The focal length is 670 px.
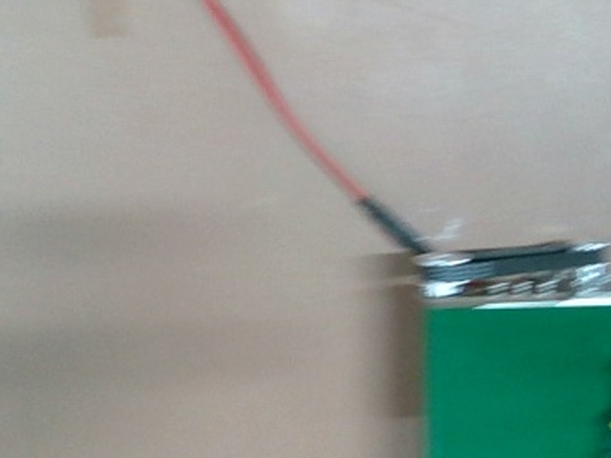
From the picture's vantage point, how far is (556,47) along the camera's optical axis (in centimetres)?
42.7

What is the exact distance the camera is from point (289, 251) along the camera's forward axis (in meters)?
0.441

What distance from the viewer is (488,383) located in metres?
0.389

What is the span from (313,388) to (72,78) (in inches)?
10.16

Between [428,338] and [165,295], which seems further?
[165,295]

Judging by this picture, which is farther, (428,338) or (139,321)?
(139,321)

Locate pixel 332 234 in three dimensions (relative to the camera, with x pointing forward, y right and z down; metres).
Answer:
(0.441, 0.018, 0.003)

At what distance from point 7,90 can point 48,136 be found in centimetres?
3.8

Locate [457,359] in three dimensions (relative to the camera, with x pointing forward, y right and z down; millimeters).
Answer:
(386, 88, 76)

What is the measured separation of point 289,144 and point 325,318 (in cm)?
11.9

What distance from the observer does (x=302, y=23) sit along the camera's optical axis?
418 mm

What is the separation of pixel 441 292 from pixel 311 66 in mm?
164

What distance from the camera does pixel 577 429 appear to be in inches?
15.52

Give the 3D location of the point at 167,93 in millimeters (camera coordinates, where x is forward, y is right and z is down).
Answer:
(422, -88, -86)

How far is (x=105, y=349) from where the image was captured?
0.447 meters

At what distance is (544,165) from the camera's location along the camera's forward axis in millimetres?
439

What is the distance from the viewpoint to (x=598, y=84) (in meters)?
0.432

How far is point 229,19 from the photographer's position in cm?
41.6

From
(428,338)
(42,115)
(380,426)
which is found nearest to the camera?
(428,338)

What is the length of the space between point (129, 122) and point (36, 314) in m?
0.142

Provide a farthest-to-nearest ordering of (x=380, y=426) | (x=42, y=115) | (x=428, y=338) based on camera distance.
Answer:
(x=380, y=426) > (x=42, y=115) > (x=428, y=338)

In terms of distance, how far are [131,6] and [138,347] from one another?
0.726 feet

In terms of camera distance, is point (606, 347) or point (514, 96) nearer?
point (606, 347)
